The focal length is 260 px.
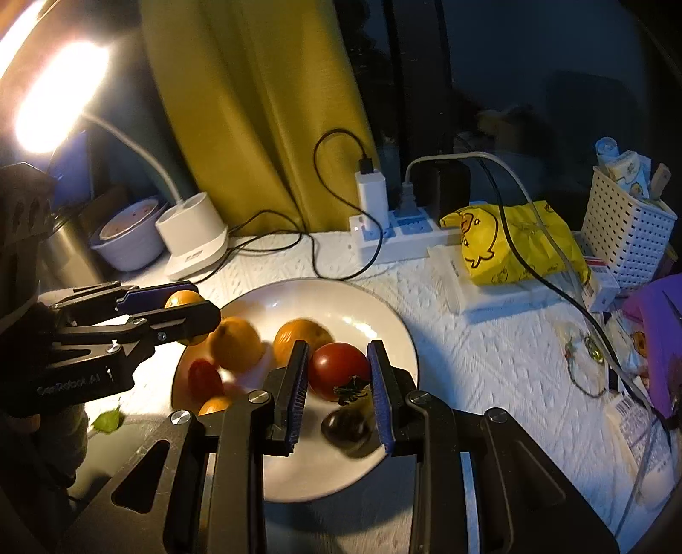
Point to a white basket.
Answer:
(627, 239)

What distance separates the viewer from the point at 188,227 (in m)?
0.32

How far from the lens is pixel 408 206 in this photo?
0.951ft

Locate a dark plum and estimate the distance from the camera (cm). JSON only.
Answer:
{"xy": [345, 426], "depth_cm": 12.9}

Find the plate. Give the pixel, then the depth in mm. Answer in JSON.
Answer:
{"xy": [341, 298], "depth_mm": 213}

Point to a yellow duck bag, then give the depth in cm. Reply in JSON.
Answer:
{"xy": [516, 243], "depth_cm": 17.1}

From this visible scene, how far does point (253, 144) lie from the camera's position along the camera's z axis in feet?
0.86

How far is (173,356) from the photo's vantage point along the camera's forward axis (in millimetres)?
214

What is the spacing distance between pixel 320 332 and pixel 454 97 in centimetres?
36.7

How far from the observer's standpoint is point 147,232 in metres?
0.31

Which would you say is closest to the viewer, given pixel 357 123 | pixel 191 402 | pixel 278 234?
pixel 191 402

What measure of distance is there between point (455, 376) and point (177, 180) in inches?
16.01

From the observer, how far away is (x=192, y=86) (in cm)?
20.6

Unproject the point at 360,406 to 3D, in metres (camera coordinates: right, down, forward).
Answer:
(0.013, 0.075, 0.140)

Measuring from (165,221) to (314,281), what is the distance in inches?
9.78

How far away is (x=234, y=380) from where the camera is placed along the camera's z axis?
18.4 cm

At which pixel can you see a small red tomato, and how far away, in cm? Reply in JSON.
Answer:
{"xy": [205, 377], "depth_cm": 15.9}

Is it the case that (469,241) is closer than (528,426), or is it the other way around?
(528,426)

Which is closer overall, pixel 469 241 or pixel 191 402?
pixel 191 402

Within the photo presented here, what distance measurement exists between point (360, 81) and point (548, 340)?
13.84 inches

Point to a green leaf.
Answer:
(107, 422)

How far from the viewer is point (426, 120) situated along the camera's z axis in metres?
0.27

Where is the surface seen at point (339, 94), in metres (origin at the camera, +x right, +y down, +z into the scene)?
(0.001, -0.178, 0.210)
